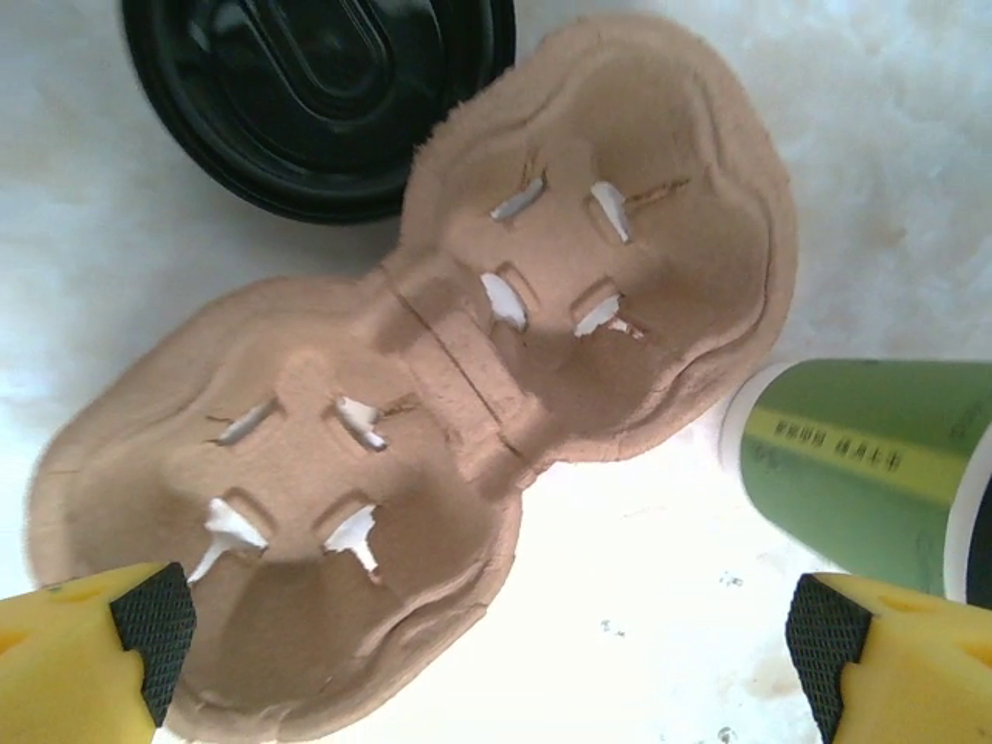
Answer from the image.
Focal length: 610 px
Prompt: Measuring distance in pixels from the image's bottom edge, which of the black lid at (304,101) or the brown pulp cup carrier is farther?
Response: the black lid

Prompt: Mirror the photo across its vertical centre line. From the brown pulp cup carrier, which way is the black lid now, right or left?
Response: right

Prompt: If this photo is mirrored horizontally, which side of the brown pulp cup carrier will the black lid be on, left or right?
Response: right

